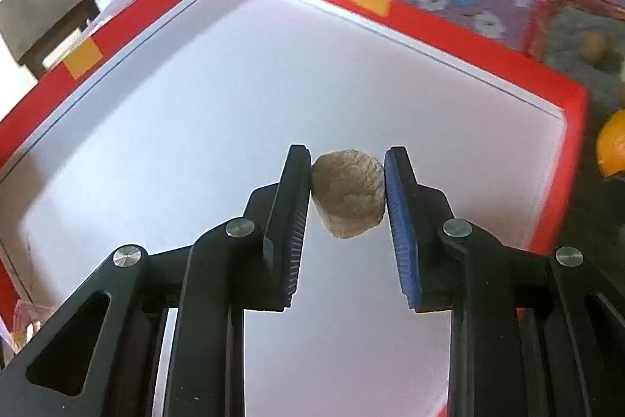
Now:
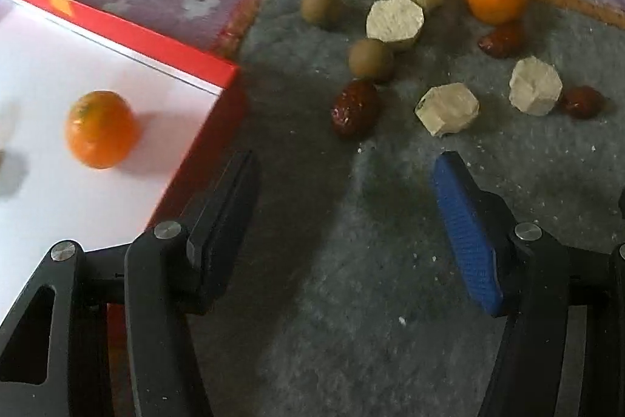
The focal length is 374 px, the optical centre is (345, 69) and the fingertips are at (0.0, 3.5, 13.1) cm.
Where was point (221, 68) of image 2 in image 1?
[570, 88]
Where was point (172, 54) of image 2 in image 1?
[515, 70]
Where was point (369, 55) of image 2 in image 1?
out of view
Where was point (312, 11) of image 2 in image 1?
[596, 51]
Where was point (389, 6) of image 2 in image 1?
out of view
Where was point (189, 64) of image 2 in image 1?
[533, 81]
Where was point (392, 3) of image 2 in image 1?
out of view
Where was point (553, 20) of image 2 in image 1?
out of view
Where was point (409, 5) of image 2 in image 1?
out of view
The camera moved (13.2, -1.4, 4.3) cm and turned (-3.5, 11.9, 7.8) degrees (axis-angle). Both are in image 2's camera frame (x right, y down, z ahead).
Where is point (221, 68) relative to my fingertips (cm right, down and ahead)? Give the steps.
Same point in image 1: (570, 88)
Lens distortion: too large to triangulate
Depth: about 15.0 cm
Right of the camera: about -5.2 cm
Down from the camera: about -0.1 cm
Offset = (right, down, depth) - fingertips = (-5.2, -0.1, 15.0) - (0.0, 3.5, 13.1) = (-5.2, -3.6, 1.9) cm
Is that point where the fingertips would close? no
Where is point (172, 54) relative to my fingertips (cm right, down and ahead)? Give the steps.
Same point in image 1: (515, 70)
Lens distortion: too large to triangulate
Depth: about 16.1 cm
Right of the camera: about -8.1 cm
Down from the camera: about -0.7 cm
Offset = (right, down, depth) - fingertips = (-8.1, -0.7, 16.1) - (0.0, 3.5, 13.1) = (-8.1, -4.2, 3.0) cm
Is that point where the fingertips would close? no
